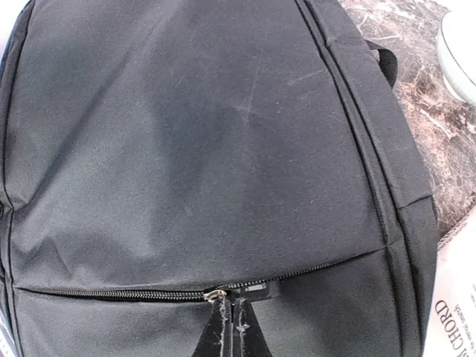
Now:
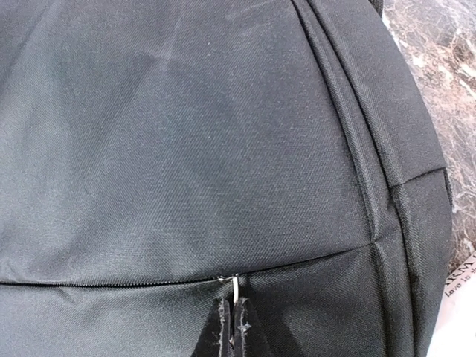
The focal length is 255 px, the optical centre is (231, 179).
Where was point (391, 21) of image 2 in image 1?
hidden
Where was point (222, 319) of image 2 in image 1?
on the gripper
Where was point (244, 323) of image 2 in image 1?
on the gripper
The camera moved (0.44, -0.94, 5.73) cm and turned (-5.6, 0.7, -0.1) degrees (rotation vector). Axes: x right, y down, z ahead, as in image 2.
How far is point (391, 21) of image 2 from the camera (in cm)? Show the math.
In image 1: hidden, so can't triangulate
Estimated depth ≈ 14.5 cm
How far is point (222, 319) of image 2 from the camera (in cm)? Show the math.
In image 1: it moves with the camera, so can't triangulate
Estimated depth ≈ 7.6 cm
